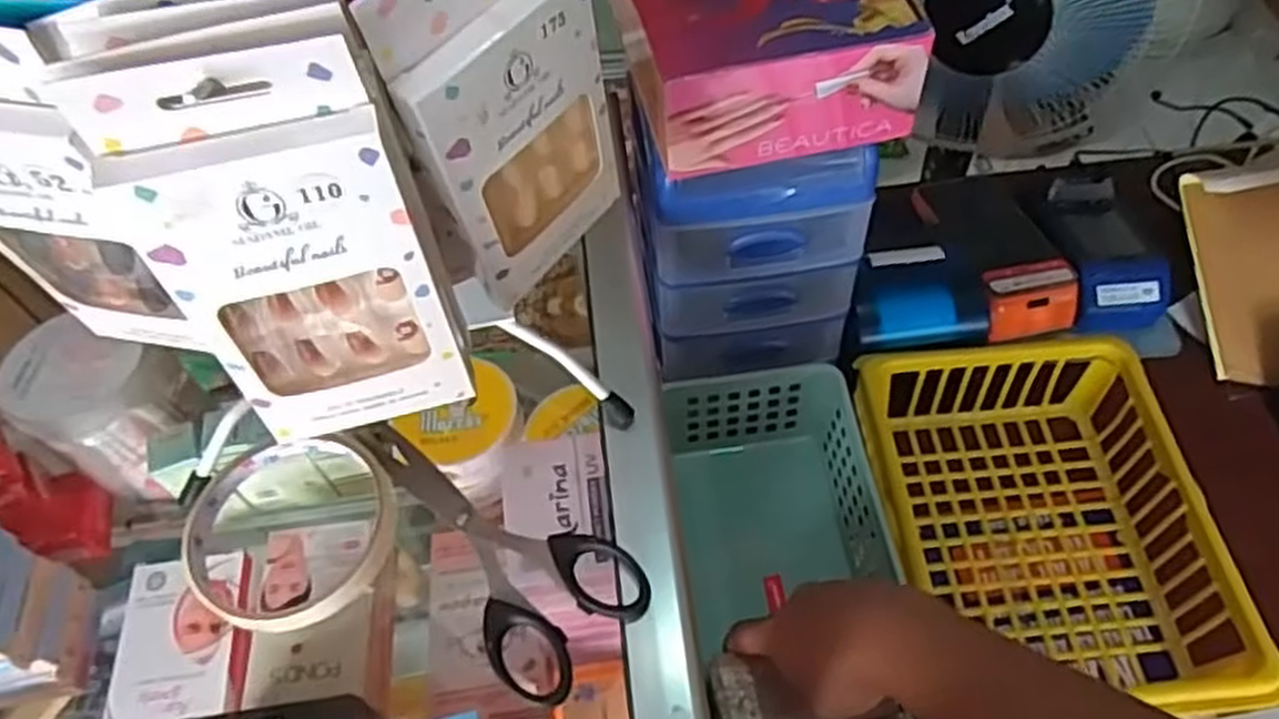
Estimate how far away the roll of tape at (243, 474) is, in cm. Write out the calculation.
Edge pixels: (180, 534), (396, 533)
Physical span ≈ 9.2 cm
Span in pixels = √((396 − 180)² + (534 − 533)²) = 216 px
Focal length ≈ 880 px
Distance = focal length × physical span ÷ span in pixels = 880 × 9.2 ÷ 216 = 37.5 cm
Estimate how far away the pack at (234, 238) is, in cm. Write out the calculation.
Edge pixels: (195, 56), (359, 424)
Physical span ≈ 11.7 cm
Span in pixels = √((359 − 195)² + (424 − 56)²) = 403 px
Distance = focal length × physical span ÷ span in pixels = 880 × 11.7 ÷ 403 = 25.5 cm
